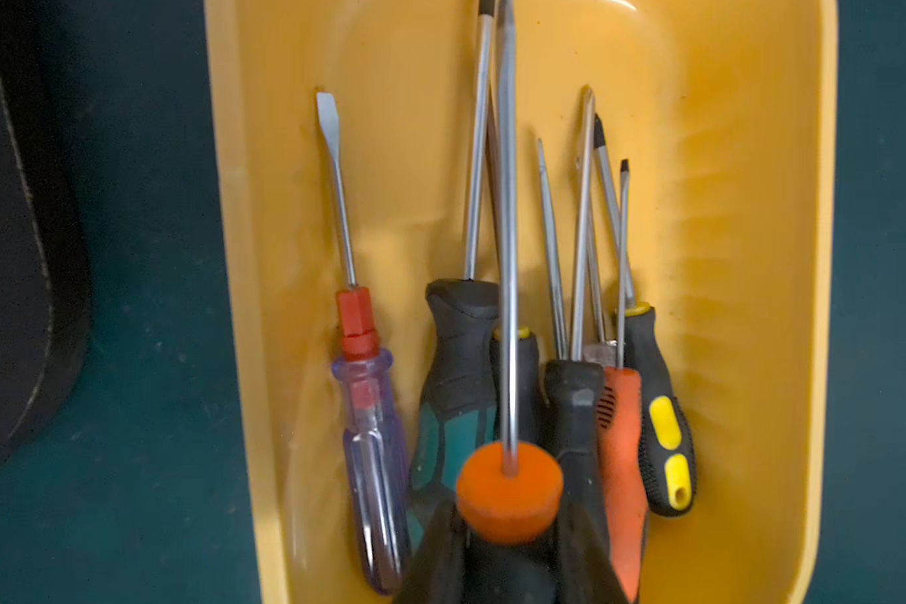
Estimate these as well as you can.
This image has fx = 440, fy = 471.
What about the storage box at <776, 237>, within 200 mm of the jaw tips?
Yes
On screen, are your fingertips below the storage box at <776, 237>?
Yes
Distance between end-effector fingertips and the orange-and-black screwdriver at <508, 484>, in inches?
0.9 in
